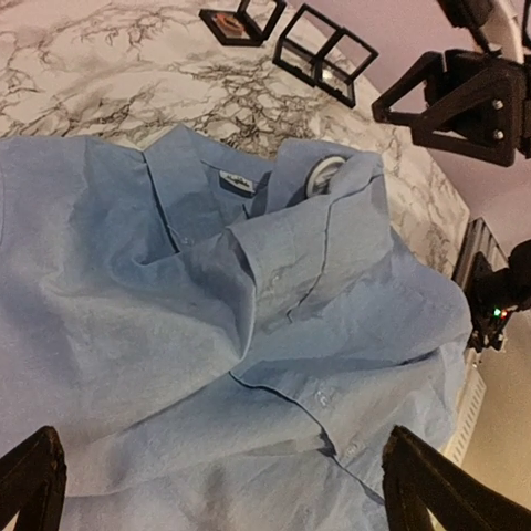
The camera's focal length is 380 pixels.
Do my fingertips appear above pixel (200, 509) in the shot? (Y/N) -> Y
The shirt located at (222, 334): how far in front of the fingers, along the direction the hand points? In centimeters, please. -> approximately 9.5 cm
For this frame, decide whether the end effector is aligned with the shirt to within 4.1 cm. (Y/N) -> Y
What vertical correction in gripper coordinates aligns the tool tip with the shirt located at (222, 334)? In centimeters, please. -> down by 2.7 cm
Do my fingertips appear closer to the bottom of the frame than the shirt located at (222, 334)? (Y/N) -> Y
